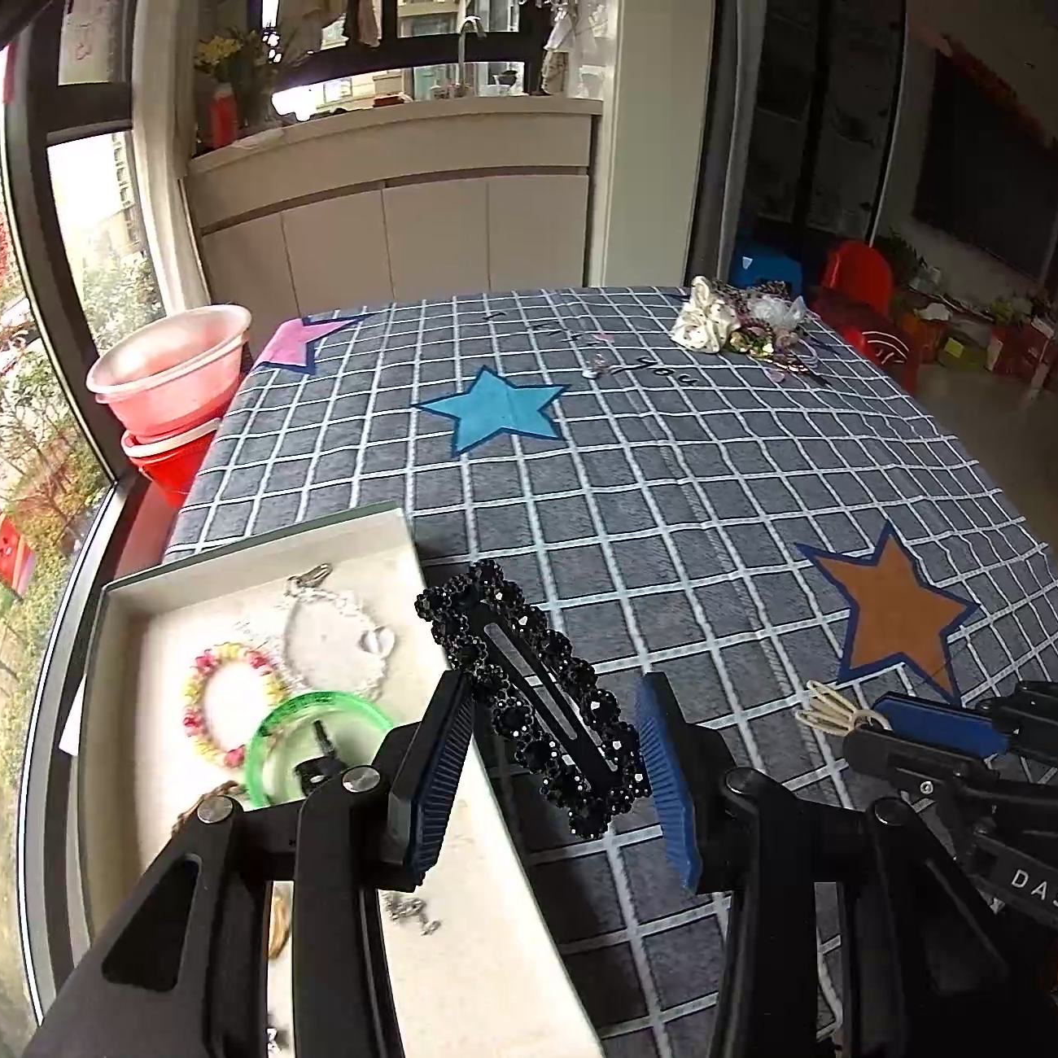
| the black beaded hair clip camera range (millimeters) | 114 |
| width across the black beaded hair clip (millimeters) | 27 |
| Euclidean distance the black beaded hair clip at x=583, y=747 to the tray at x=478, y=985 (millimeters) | 132 |
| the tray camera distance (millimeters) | 143 |
